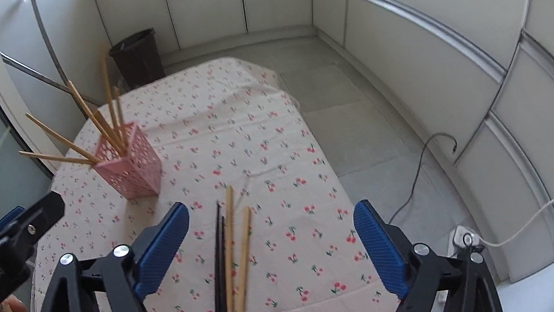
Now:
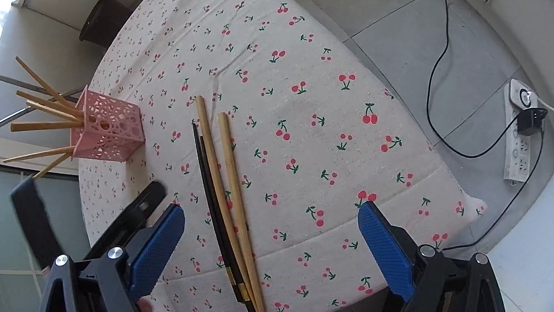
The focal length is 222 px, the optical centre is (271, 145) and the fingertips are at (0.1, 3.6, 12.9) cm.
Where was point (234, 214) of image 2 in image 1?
[236, 281]
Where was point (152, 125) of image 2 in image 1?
[173, 185]
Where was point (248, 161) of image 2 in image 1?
[259, 246]
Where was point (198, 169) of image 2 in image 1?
[213, 239]
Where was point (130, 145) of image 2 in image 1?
[144, 191]
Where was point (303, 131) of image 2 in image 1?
[306, 238]
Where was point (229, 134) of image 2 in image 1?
[249, 223]
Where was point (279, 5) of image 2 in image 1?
[309, 145]
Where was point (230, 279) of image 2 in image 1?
out of view
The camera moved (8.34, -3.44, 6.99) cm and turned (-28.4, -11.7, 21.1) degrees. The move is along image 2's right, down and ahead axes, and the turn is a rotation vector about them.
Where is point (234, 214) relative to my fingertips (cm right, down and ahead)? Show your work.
Match in image 1: (236, 281)
Lens distortion: large, but it mostly cancels out here
Corrected for the turn = (236, 281) rotated by (28.4, 11.7, -21.1) degrees = (309, 154)
Disparity in x = 309 - 234 = 75 px
Pixels from centre = 309 - 271 = 38 px
Depth = (focal length × move right - pixels from centre × move ahead) / disparity = (222 × 8.34 - 38 × 6.99) / 75 = (1851.48 - 265.62) / 75 = 1585.86 / 75 = 21.1 cm
Right of the camera ≈ -3.7 cm
Down from the camera ≈ 6.8 cm
Offset = (right, down, depth) - fingertips = (-3.7, 6.8, 21.1) - (0.1, 3.6, 12.9) = (-3.8, 3.2, 8.2) cm
Between the fingers? no
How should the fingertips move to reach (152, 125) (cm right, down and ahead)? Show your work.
Match in image 1: (173, 185)
Lens distortion: too large to triangulate
Estimated depth ≈ 27.9 cm
Right of the camera ≈ -16.7 cm
Down from the camera ≈ -2.8 cm
Offset = (right, down, depth) - fingertips = (-16.7, -2.8, 27.9) - (0.1, 3.6, 12.9) = (-16.8, -6.4, 15.0) cm
Between the fingers? no
